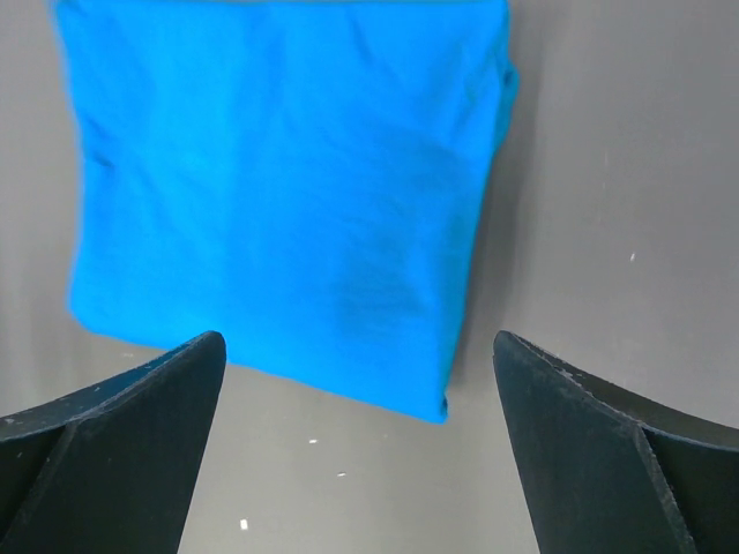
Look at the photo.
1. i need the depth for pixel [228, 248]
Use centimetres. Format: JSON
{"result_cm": 25.3}
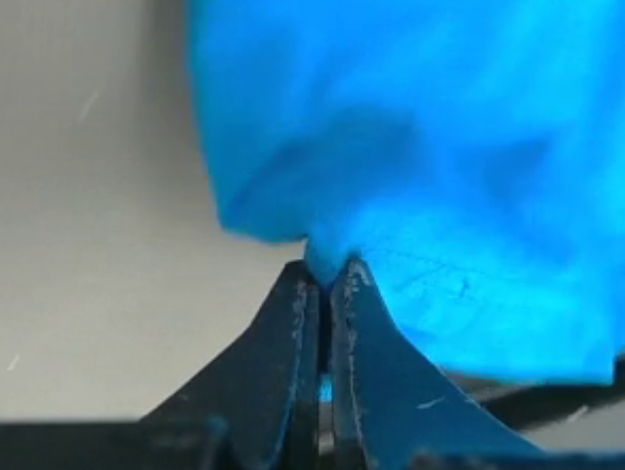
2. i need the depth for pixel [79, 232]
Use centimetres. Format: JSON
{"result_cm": 17.5}
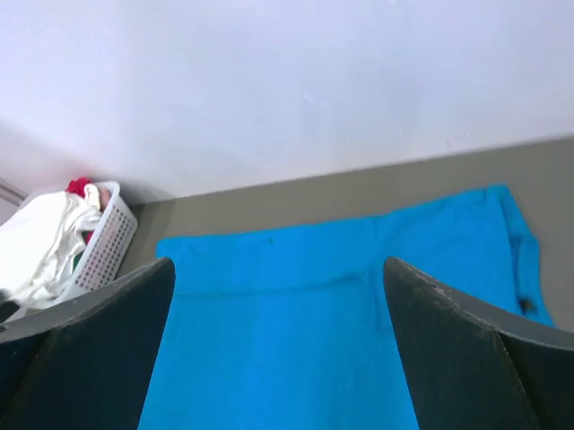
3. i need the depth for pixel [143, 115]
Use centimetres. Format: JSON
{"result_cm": 54.3}
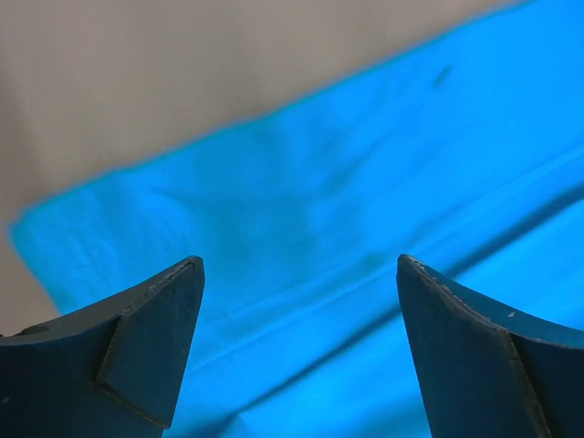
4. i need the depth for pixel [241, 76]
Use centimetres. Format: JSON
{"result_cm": 20.0}
